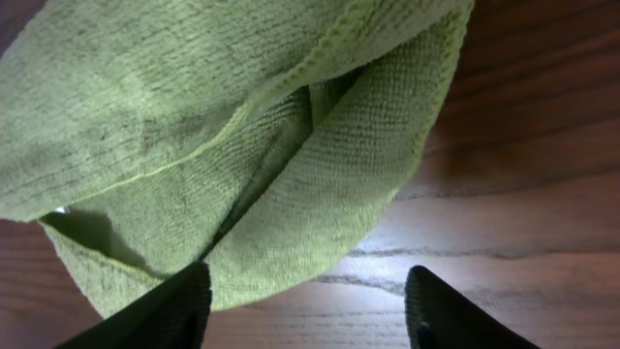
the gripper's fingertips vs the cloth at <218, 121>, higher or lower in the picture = lower
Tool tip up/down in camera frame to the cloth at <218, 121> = up
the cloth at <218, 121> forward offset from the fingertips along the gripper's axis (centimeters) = 5.1
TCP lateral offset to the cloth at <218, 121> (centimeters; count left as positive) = 3.6
